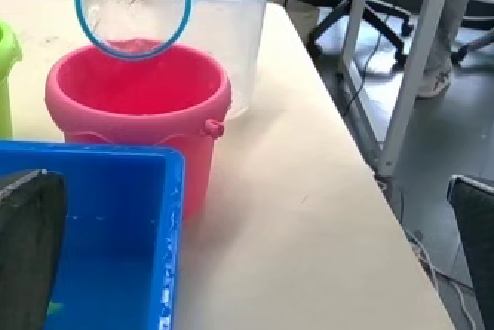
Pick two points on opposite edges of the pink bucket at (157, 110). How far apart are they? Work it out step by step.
Actual size: about 10.2 cm
Edges: (69, 54), (212, 146)
Apparent size = sqrt((212 - 69)^2 + (146 - 54)^2) = 170 px
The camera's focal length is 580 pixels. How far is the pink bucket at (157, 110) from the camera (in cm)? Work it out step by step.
Depth = focal length * actual size / apparent size = 580 * 10.2 / 170 = 34.8 cm
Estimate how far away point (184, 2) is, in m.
0.34
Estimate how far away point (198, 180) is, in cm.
34.2
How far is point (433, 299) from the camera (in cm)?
32.0
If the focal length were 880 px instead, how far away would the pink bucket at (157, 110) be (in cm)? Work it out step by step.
Depth = focal length * actual size / apparent size = 880 * 10.2 / 170 = 52.8 cm
